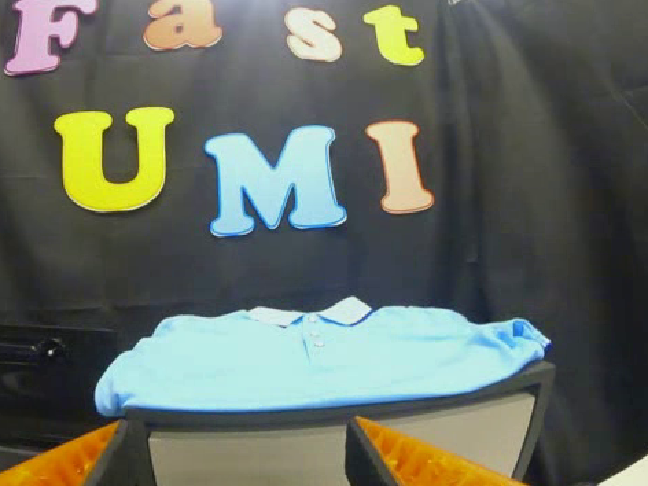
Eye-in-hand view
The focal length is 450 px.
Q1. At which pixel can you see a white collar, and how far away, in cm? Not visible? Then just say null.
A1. x=348, y=313, 57.9 cm

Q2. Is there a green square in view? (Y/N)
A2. N

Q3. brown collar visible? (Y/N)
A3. N

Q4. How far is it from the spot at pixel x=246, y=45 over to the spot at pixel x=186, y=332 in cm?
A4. 105.3 cm

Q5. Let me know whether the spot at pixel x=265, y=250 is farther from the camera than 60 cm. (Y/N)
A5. Y

